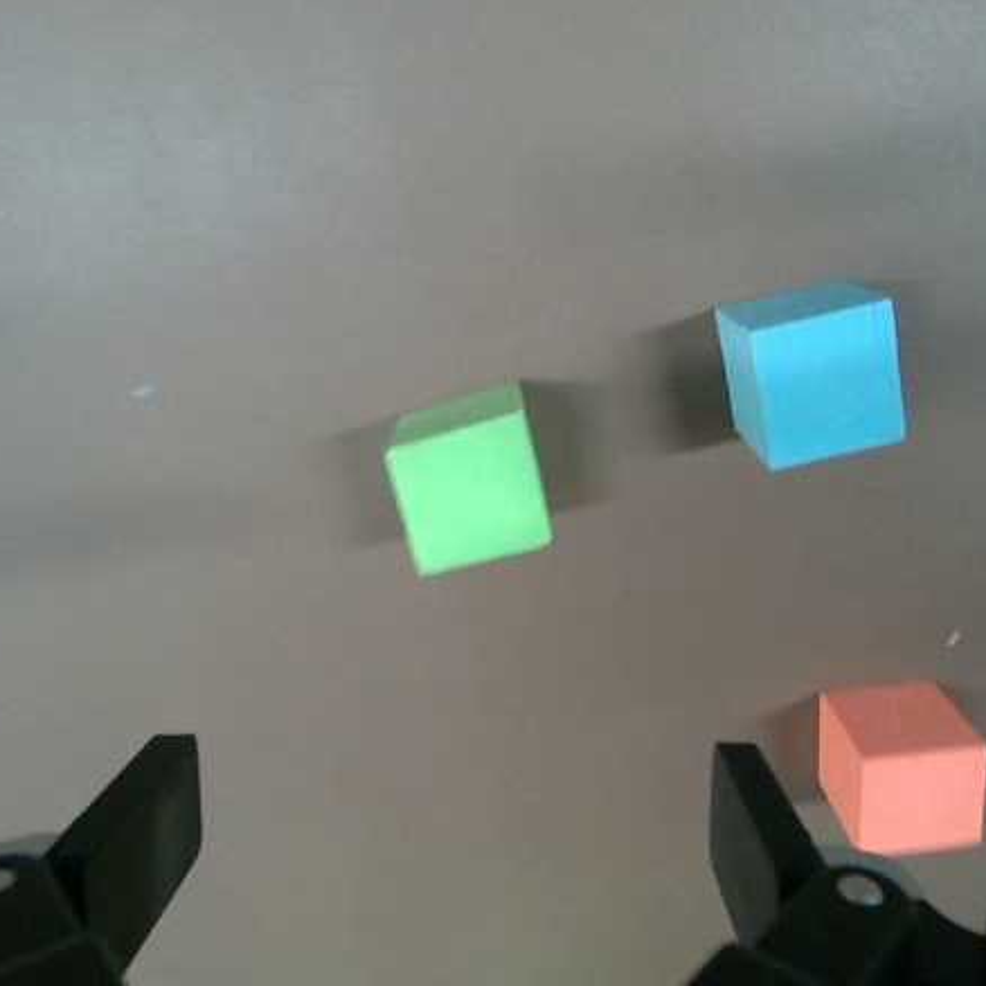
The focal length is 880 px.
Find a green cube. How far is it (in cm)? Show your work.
Location: (467, 482)
Endpoints: (447, 402), (487, 561)
Apparent size = √((487 - 447)² + (561 - 402)²) = 164 px
Real size ≈ 7.5 cm
Distance from the camera = focal length × real size / apparent size = 880 × 7.5 / 164 = 40.2 cm
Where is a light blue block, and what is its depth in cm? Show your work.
Location: (811, 372)
Endpoints: (728, 393), (899, 355)
Apparent size = √((899 - 728)² + (393 - 355)²) = 175 px
Real size ≈ 7.5 cm
Distance from the camera = focal length × real size / apparent size = 880 × 7.5 / 175 = 37.7 cm
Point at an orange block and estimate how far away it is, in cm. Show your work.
Location: (901, 766)
Endpoints: (902, 683), (902, 854)
Apparent size = 854 - 683 = 171 px
Real size ≈ 8.6 cm
Distance from the camera = focal length × real size / apparent size = 880 × 8.6 / 171 = 44.3 cm
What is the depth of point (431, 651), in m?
0.460
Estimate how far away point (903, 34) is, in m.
0.374
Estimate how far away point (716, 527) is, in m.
0.443
